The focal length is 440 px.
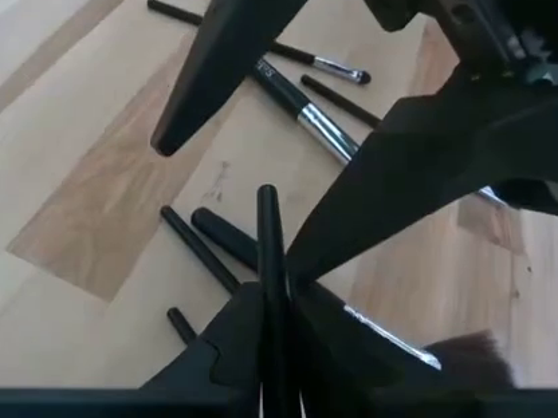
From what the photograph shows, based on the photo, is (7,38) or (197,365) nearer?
(197,365)

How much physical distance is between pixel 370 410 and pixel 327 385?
0.056 ft

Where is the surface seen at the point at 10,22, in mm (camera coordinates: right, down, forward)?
(-141, -98, 216)

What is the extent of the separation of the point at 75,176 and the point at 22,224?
31 millimetres

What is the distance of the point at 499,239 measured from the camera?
0.779ft

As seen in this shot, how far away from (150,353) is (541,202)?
0.482ft

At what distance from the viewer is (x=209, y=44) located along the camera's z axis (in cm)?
8.8

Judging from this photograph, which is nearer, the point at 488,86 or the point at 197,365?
the point at 197,365

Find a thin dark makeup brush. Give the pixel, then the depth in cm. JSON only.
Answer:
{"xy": [268, 248], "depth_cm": 11.6}

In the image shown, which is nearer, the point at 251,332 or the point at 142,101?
the point at 251,332

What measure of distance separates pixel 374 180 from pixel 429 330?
0.106 m

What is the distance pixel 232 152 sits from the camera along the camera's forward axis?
0.703 feet

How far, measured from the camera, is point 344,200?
12.0 centimetres

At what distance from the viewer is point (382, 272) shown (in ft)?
0.668

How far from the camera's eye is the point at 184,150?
0.206 meters

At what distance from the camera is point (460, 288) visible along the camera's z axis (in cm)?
21.3

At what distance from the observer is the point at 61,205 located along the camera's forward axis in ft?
0.564

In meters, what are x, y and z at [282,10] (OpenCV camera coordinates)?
(0.000, -0.040, 0.088)
